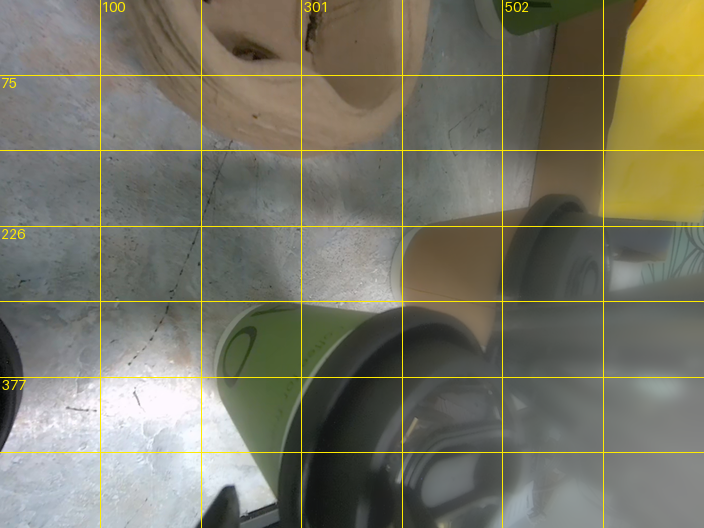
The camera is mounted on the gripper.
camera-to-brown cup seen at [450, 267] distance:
200 mm.
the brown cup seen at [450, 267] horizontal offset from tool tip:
Right by 83 mm.
